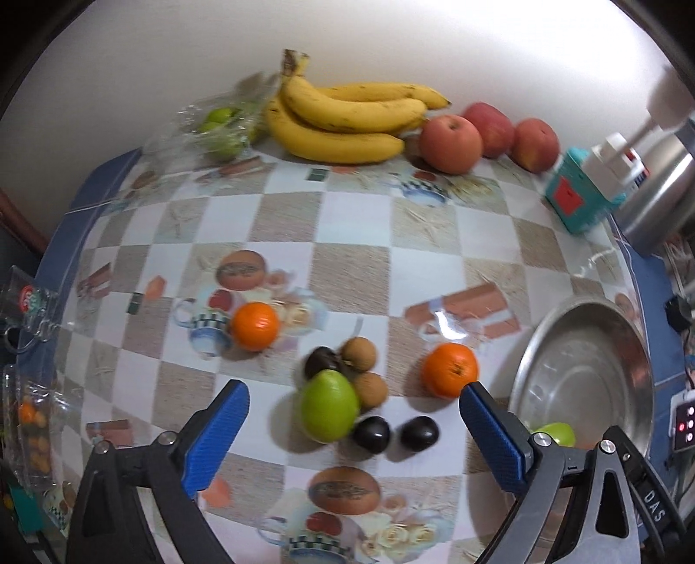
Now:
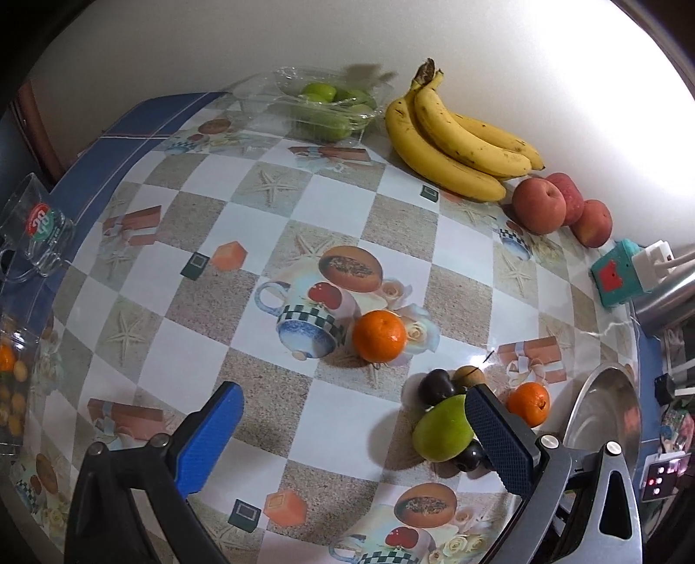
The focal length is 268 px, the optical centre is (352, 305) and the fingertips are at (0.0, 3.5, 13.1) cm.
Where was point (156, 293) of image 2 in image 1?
[114, 331]
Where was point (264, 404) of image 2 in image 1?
[186, 401]
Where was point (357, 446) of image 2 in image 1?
[259, 430]
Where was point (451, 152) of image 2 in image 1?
[327, 126]
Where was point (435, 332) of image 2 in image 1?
[322, 309]
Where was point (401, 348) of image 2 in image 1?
[275, 333]
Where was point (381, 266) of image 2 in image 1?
[265, 260]
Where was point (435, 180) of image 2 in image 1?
[323, 159]
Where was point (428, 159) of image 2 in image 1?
[307, 142]
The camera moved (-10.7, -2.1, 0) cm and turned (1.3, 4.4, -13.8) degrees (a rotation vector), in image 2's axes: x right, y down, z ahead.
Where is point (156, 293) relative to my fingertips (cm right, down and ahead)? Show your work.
Match in image 1: (114, 331)
Lens distortion: too large to triangulate
Depth: about 18.4 cm
Right of the camera: about -16.7 cm
Down from the camera: about -1.1 cm
Offset = (right, down, depth) - fingertips = (-16.7, -1.1, 18.4) - (0.0, 3.5, 13.1) = (-16.7, -4.6, 5.3) cm
Between the fingers? no
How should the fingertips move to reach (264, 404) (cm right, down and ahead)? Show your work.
Match in image 1: (186, 401)
Lens distortion: too large to triangulate
Depth: about 17.0 cm
Right of the camera: about -6.1 cm
Down from the camera: about 6.9 cm
Offset = (right, down, depth) - fingertips = (-6.1, 6.9, 17.0) - (0.0, 3.5, 13.1) = (-6.1, 3.4, 3.9) cm
Between the fingers? no
